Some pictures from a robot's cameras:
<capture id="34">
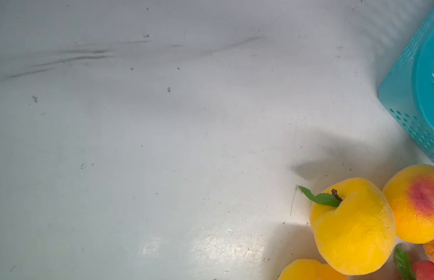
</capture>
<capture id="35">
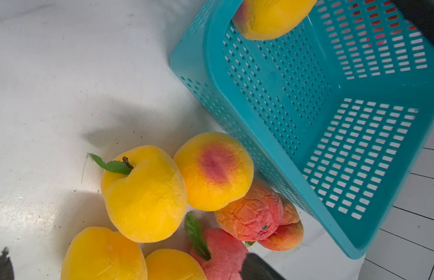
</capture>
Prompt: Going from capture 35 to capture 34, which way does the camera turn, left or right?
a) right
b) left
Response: b) left

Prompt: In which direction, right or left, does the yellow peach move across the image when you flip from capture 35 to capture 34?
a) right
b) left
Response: a) right

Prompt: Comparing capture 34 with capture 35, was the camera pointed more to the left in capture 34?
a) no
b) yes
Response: b) yes

